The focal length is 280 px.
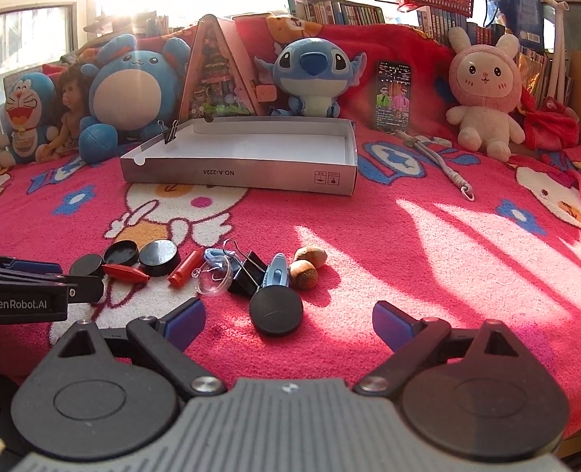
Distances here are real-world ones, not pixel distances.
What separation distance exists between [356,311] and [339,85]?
43.3cm

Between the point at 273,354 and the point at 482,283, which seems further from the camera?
the point at 482,283

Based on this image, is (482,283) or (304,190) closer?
(482,283)

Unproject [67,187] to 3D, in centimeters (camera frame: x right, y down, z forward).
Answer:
(-34.6, -7.4, 34.3)

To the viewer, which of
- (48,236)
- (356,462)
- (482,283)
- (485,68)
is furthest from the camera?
(485,68)

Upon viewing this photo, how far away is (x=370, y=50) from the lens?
0.50 meters

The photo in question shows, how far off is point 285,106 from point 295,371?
49.1cm

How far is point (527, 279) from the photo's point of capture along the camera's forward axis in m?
0.19

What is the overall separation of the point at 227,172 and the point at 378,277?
0.20 metres

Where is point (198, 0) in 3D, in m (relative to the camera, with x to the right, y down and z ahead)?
(-0.279, -0.712, 0.618)

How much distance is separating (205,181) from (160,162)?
6.3cm

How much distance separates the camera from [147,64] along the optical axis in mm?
438

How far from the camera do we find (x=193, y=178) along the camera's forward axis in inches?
12.63

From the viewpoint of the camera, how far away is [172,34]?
1.562 feet

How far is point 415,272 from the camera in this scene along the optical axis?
0.21 metres

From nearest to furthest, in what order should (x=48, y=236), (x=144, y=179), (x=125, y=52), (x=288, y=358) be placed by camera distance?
(x=288, y=358) < (x=48, y=236) < (x=144, y=179) < (x=125, y=52)

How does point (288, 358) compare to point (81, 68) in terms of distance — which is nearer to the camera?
point (288, 358)

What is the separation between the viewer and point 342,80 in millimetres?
461

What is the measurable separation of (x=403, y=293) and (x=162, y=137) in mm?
418

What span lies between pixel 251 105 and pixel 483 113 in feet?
1.50

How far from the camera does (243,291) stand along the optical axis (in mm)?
190

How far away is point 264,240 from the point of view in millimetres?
245

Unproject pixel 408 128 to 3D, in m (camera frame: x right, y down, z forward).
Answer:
(0.247, -0.223, 0.535)
